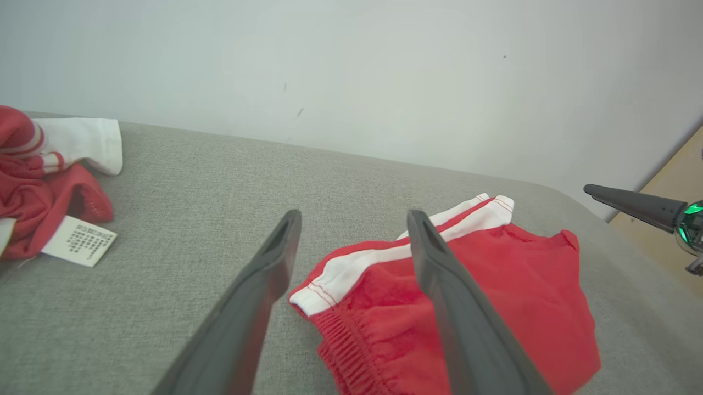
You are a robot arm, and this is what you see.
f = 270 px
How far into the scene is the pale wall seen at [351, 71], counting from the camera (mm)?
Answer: 442 millimeters
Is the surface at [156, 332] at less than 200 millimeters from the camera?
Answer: yes
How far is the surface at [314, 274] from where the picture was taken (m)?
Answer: 0.16 meters
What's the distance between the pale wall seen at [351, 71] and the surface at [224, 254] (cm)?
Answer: 38 centimeters
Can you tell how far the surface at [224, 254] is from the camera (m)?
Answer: 0.18 meters
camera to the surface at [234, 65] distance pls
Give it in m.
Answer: 0.39 meters
